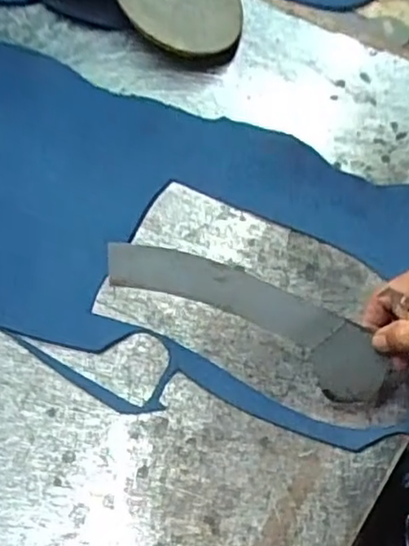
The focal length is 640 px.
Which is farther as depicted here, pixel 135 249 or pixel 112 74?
pixel 112 74

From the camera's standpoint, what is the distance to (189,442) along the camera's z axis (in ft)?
1.591

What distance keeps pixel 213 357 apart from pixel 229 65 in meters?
0.333

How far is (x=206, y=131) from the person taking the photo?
66.5 centimetres

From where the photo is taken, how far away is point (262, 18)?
2.418 feet

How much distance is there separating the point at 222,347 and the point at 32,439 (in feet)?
0.540

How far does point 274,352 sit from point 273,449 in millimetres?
83

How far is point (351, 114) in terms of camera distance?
0.660 m

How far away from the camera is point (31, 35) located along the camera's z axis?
73.8cm

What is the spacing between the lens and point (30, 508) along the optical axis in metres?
0.462

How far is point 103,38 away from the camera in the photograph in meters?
0.717

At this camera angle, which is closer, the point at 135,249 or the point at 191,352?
the point at 135,249

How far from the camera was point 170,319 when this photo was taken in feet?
1.783

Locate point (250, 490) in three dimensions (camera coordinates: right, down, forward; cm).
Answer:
(3.4, 16.3, 46.1)

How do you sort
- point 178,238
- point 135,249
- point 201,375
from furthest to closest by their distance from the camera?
point 178,238 > point 201,375 > point 135,249

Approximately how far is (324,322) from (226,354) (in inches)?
3.66

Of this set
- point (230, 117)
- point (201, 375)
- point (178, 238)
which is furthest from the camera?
point (230, 117)

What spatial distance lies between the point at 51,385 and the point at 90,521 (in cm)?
11.5

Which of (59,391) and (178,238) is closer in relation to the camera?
(59,391)

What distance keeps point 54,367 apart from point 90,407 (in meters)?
0.047

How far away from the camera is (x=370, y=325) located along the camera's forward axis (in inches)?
18.60

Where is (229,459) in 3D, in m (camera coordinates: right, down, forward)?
(0.019, 0.143, 0.476)

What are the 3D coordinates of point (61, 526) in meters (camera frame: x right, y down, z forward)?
(-0.104, 0.184, 0.454)
